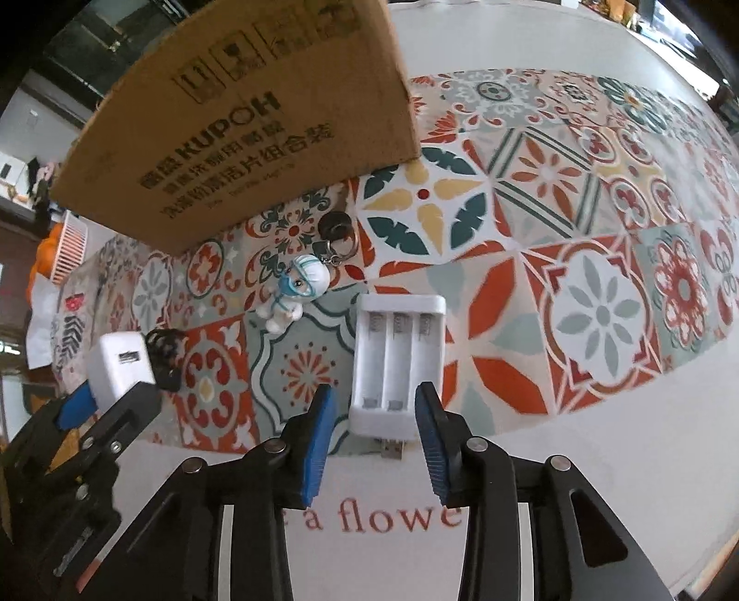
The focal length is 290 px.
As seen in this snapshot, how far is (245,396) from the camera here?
177 mm

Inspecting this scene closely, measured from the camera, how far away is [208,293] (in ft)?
0.66

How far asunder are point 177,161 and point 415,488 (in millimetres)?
234

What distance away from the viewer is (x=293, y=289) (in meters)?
0.15

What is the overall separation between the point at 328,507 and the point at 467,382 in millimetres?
116

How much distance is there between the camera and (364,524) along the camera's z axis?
0.14 metres

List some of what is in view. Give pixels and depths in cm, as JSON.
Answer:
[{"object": "ribbed white battery holder", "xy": [398, 365], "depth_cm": 15.2}]

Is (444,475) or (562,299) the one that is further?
(562,299)

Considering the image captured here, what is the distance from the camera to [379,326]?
0.512ft

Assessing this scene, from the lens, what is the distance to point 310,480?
6.8 centimetres

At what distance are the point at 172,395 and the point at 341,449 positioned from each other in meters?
0.16

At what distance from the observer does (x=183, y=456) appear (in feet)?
0.61

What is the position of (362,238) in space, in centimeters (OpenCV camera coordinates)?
(-0.7, -5.0, 17.3)

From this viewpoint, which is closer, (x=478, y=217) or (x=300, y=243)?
(x=478, y=217)

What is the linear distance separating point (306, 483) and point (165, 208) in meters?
0.20

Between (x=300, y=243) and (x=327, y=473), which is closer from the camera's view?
(x=327, y=473)

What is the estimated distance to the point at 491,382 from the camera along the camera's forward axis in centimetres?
14.1

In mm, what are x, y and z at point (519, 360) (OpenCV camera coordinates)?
(79, 23, 139)
